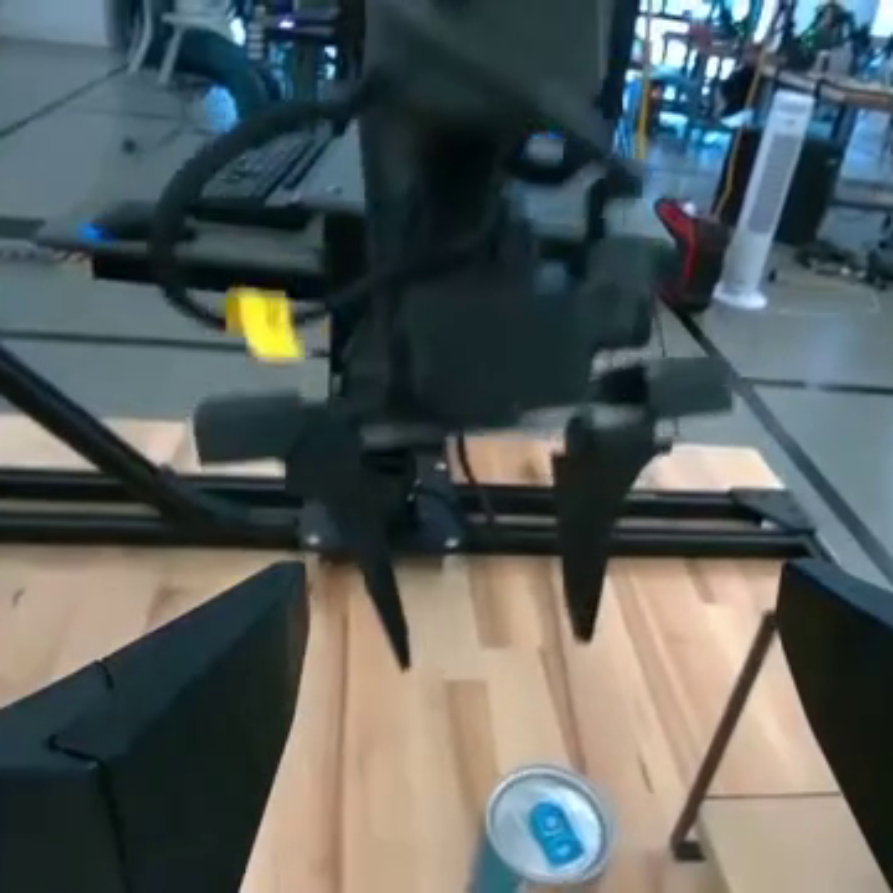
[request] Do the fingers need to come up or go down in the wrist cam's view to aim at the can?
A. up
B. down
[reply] B. down
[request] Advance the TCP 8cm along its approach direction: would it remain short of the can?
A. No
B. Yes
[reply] B. Yes
